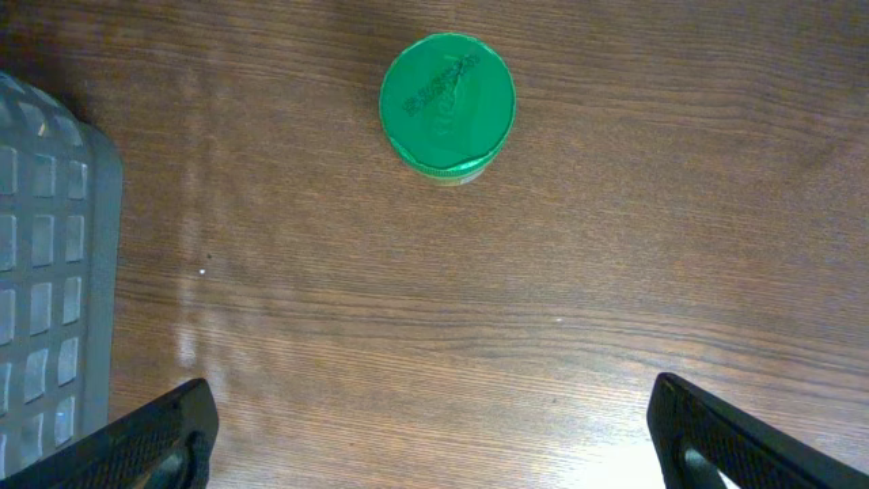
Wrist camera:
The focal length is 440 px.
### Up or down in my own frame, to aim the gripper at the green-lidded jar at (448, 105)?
up

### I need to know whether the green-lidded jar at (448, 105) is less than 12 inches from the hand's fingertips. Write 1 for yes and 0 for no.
1

